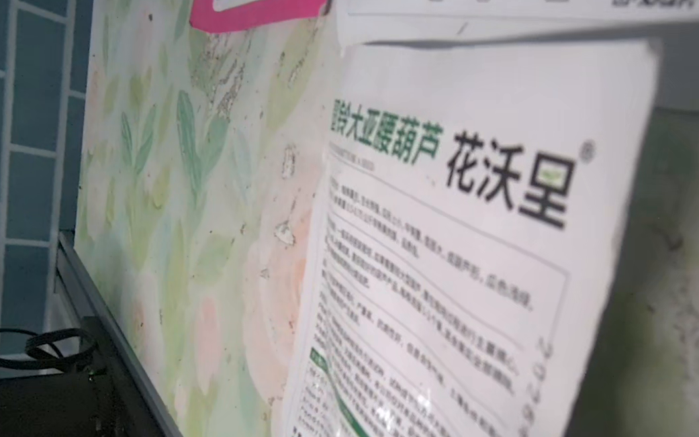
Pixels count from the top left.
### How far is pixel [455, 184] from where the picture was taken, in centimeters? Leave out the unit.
9.5

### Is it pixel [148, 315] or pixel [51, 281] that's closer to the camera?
pixel [148, 315]

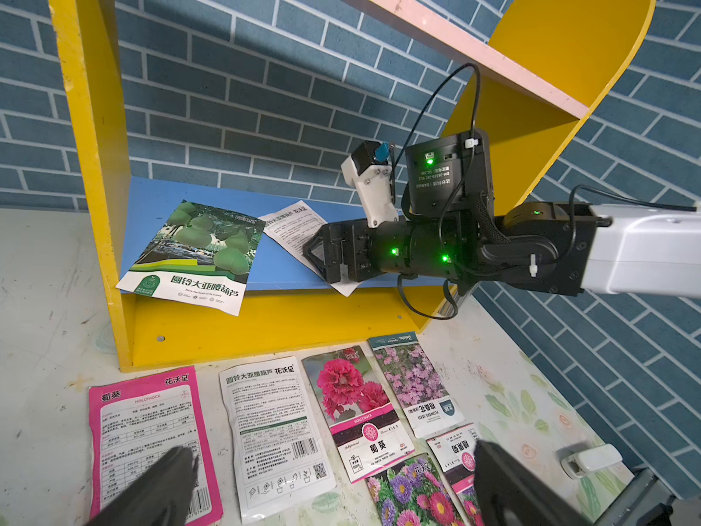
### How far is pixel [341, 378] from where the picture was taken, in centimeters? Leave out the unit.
45.5

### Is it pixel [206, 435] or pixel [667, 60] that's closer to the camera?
pixel [206, 435]

